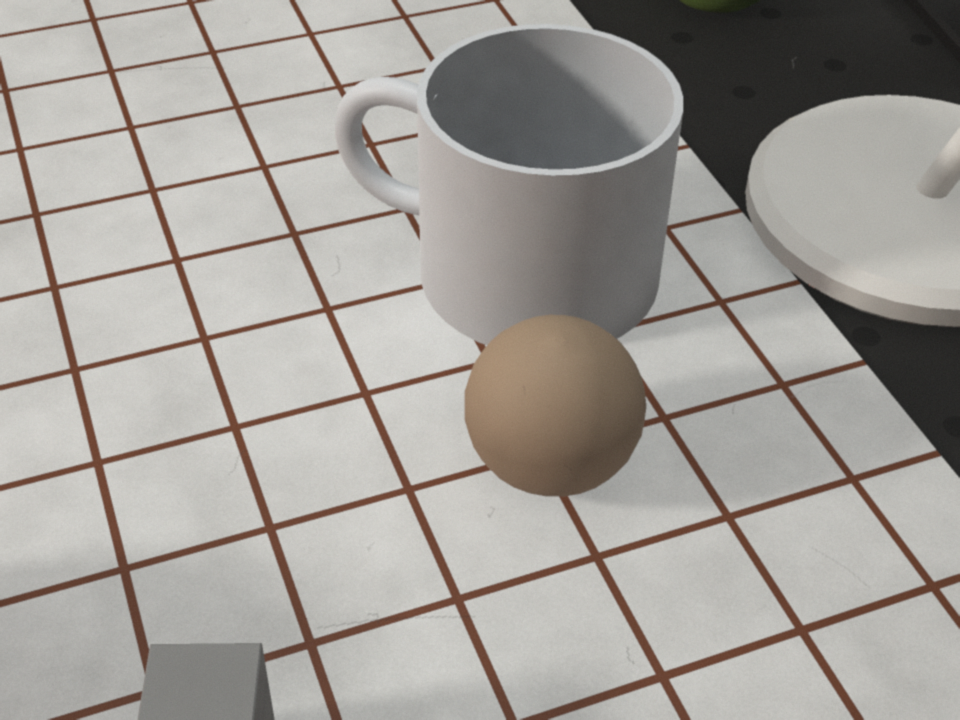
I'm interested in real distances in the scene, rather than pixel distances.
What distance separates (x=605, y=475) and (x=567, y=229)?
0.08 metres

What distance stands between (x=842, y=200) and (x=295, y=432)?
0.23 metres

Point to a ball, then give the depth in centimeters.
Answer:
(555,405), 40.9 centimeters

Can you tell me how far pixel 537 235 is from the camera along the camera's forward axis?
456 mm

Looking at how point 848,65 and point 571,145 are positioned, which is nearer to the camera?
point 571,145

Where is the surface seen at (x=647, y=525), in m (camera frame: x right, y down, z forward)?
(0.053, 0.052, 0.440)

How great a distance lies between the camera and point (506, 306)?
48.1cm

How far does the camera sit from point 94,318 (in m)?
0.50

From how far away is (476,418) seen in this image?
1.390 feet

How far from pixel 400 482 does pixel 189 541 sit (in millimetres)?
69

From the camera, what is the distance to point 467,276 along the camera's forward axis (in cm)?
48.1

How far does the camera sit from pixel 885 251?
509 millimetres

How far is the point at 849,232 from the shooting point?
517mm

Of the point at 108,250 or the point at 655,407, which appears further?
the point at 108,250

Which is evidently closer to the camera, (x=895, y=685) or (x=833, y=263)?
(x=895, y=685)

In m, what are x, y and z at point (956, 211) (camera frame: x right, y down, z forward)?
(0.179, -0.056, 0.527)

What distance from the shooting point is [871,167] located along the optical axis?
54.6cm

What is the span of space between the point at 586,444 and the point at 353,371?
0.11 m
